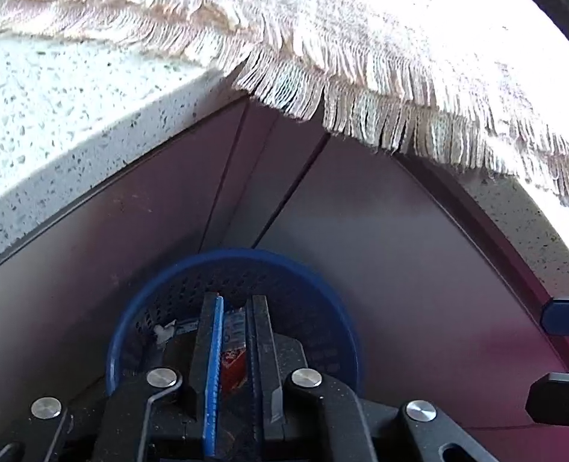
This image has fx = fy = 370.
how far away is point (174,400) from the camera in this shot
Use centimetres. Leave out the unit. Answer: 7.4
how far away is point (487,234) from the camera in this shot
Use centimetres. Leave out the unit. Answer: 23.7
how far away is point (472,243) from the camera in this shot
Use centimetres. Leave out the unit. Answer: 24.7
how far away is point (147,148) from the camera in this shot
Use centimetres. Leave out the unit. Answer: 14.5
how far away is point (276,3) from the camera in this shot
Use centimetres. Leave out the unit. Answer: 16.3
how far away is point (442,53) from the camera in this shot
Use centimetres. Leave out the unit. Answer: 19.0
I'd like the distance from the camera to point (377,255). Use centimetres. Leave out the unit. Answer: 31.8
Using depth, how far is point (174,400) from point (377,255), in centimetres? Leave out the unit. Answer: 26.7
